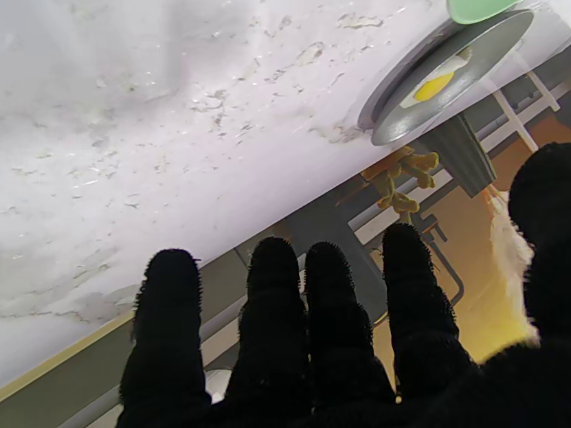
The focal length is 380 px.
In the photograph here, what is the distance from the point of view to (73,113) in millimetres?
138

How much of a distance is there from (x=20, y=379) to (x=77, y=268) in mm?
256

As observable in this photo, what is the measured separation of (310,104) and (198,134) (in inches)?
3.25

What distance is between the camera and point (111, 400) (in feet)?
1.521

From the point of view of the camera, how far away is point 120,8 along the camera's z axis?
4.41 inches

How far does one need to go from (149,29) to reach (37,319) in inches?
10.23

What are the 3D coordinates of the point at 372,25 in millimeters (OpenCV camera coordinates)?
(48, -104, 203)

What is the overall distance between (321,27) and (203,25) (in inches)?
2.57

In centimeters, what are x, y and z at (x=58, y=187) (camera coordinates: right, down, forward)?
(-9.4, -1.1, 17.1)

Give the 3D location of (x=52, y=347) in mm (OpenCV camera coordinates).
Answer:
(-221, 128, 393)

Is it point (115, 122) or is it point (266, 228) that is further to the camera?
point (266, 228)

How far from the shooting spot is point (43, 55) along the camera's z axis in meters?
0.111

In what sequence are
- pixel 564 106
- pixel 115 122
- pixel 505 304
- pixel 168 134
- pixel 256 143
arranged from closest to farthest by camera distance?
pixel 115 122 < pixel 168 134 < pixel 256 143 < pixel 505 304 < pixel 564 106

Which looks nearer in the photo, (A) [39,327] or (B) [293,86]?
(B) [293,86]

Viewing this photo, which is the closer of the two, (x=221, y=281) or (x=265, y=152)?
(x=265, y=152)

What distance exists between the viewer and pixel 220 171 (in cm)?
25.9

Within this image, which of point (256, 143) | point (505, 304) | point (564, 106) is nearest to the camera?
point (256, 143)

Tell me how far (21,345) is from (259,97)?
0.287 meters

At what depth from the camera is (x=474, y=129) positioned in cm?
73.1

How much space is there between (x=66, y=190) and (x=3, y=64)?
0.256 ft

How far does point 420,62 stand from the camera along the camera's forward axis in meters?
0.297

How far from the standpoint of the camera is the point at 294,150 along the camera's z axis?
0.312 meters

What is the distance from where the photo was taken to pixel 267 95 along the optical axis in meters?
0.205
